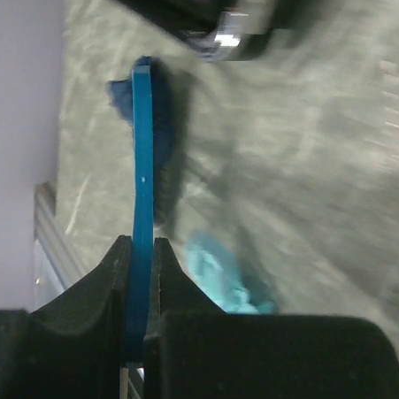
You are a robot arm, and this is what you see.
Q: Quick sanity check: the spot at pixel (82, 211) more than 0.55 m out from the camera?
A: No
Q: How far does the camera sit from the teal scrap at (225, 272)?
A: 0.202 m
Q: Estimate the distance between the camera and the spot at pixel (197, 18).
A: 0.129 m
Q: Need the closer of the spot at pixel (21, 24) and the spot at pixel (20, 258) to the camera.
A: The spot at pixel (21, 24)
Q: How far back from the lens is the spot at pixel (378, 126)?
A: 0.129 m
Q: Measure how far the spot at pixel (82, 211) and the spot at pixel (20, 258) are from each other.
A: 0.199 m
